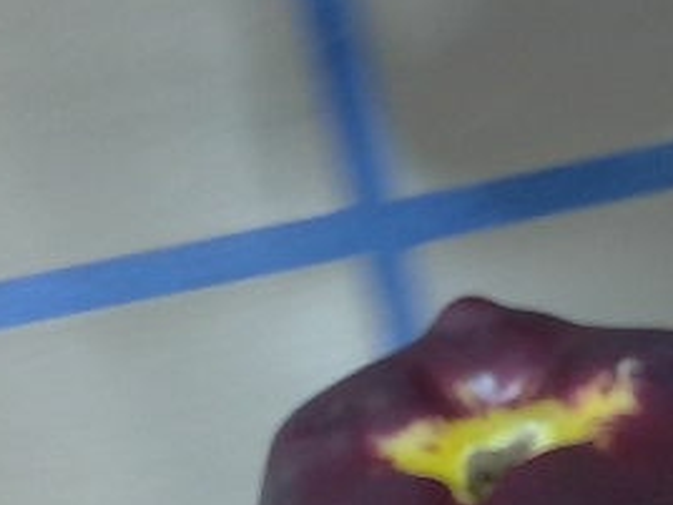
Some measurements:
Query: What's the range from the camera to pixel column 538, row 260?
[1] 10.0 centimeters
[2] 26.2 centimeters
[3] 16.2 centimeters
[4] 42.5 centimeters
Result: [2]
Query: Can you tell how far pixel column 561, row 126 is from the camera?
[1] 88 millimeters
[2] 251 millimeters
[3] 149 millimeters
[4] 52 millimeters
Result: [2]
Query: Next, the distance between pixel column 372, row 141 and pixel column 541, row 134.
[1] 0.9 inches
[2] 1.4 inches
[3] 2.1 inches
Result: [2]
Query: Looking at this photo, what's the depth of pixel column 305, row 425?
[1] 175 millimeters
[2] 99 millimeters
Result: [1]
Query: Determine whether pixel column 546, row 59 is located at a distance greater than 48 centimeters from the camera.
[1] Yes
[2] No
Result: [2]
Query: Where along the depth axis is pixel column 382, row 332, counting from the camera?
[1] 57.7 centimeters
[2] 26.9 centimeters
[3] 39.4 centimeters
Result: [2]
